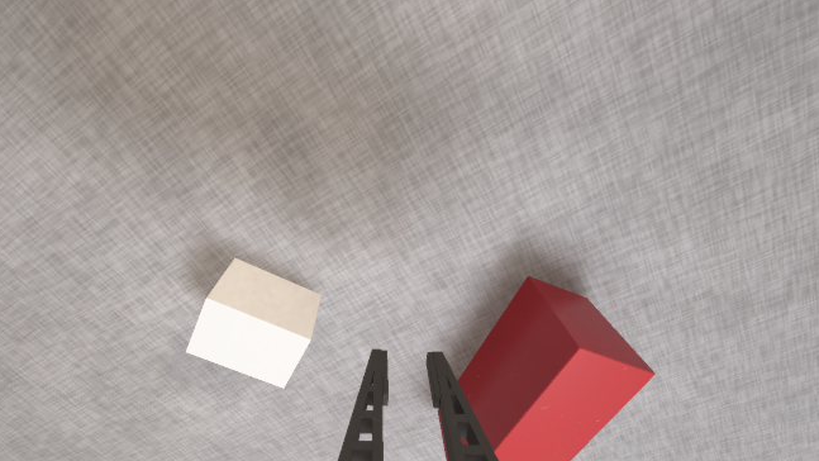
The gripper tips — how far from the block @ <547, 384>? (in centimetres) roughly 6.4 cm
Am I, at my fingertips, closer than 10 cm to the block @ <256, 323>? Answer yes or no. yes
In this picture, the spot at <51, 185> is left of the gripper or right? left
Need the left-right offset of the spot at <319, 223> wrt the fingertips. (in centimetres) left: 4.3 cm
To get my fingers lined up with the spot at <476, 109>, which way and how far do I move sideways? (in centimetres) right: 3.1 cm
